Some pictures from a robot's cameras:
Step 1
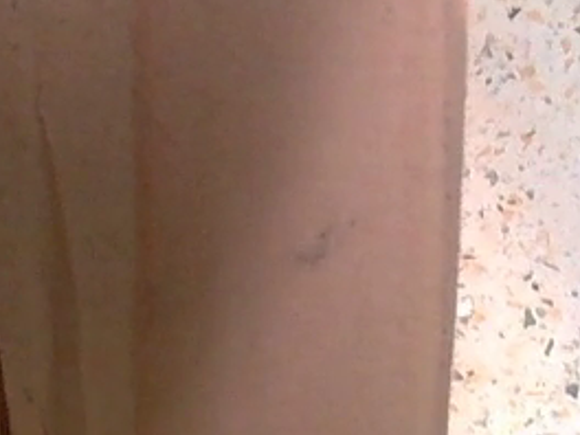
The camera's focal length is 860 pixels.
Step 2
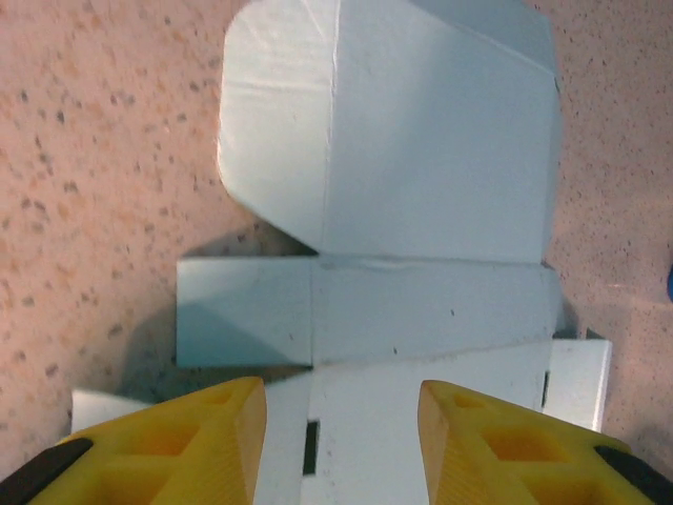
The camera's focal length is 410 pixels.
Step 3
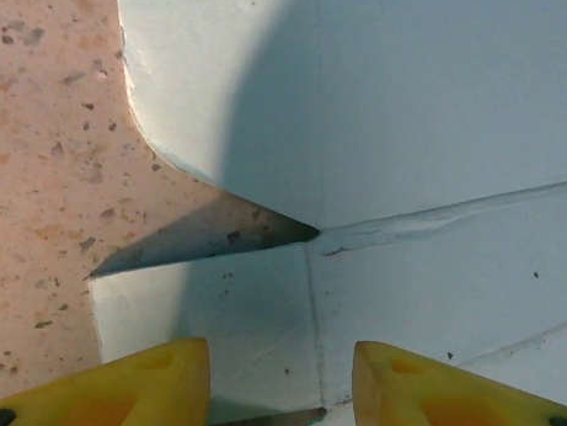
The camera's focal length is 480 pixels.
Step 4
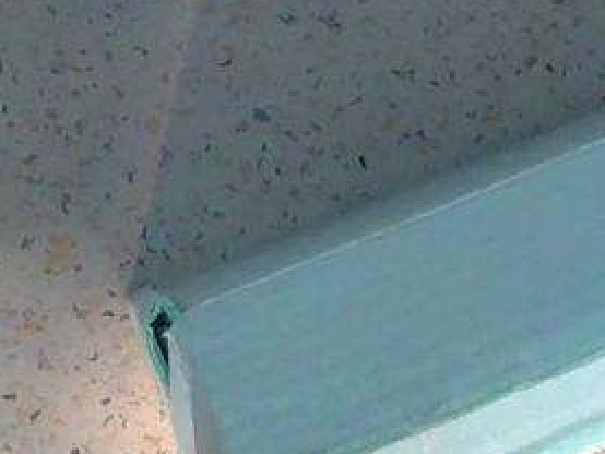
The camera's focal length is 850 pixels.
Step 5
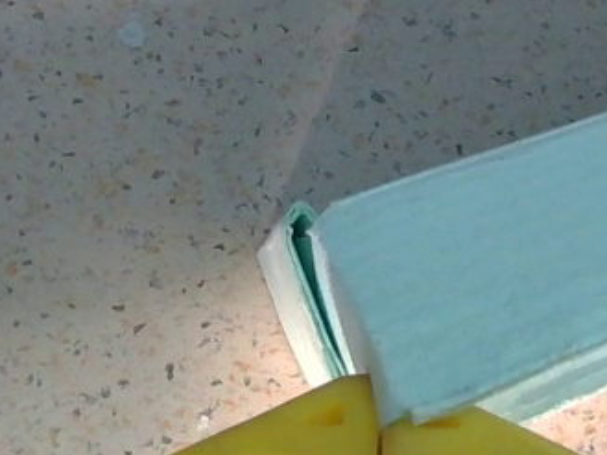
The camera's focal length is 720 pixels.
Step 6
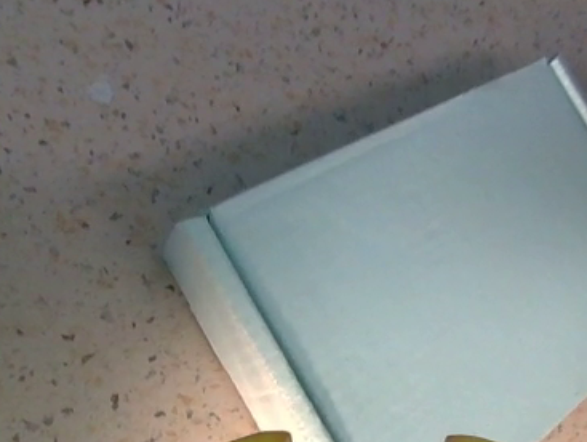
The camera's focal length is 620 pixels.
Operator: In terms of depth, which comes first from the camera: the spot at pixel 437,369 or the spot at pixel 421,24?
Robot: The spot at pixel 437,369.
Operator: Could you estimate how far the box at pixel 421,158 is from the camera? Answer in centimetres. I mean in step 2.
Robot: About 17.0 cm.
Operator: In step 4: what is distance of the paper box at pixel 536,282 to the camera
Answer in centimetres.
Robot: About 11.1 cm.
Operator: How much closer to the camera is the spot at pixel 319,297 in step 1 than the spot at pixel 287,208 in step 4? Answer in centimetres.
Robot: 15.2 cm.
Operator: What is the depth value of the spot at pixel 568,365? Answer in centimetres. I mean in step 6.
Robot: About 18.2 cm.
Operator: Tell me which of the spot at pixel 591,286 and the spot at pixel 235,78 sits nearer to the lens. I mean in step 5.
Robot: The spot at pixel 591,286.
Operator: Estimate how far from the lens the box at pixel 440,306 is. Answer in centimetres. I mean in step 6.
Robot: About 17.3 cm.
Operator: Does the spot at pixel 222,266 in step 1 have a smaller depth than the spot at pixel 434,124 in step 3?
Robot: Yes.
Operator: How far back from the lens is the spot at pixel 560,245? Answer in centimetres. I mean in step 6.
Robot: About 19.5 cm.
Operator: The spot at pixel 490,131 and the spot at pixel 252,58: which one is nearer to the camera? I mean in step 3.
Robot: The spot at pixel 252,58.
